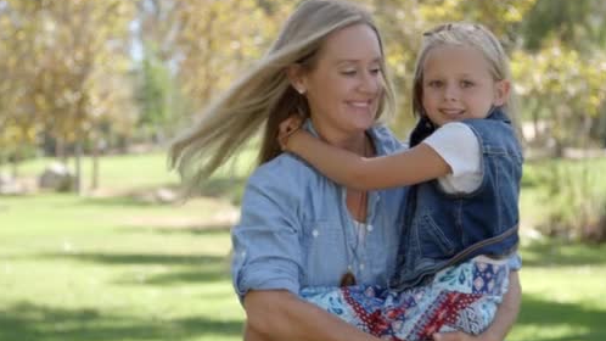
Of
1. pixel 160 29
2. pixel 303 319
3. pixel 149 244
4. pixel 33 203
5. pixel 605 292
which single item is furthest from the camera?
pixel 160 29

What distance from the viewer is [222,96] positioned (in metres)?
3.34

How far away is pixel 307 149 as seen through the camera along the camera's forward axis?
123 inches

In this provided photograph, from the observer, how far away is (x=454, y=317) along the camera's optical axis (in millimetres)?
2928

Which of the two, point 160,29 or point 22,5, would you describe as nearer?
point 22,5

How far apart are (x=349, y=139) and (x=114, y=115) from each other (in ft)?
141

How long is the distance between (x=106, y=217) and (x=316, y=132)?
23.2 m

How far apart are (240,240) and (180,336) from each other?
7015mm

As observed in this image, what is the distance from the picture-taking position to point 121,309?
11454mm

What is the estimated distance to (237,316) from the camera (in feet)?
35.9

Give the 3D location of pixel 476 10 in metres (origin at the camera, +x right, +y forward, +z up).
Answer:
(2.60, 16.61, 2.40)

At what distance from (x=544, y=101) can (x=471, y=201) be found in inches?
658

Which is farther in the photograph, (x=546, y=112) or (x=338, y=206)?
(x=546, y=112)

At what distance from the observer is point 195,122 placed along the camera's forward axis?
352cm

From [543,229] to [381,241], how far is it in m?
17.3

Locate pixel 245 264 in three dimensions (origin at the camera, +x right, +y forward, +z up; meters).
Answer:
(-0.15, 2.92, -0.25)

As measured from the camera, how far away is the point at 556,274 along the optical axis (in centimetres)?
1417

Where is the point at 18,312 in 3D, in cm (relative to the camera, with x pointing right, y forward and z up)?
(-291, 1136, -145)

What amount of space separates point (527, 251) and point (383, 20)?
14.1ft

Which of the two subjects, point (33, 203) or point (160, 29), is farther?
point (160, 29)

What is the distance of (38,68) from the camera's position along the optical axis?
122 ft

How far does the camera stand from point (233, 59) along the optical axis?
27.5m

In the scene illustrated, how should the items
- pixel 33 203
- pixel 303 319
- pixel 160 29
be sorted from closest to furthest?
1. pixel 303 319
2. pixel 33 203
3. pixel 160 29
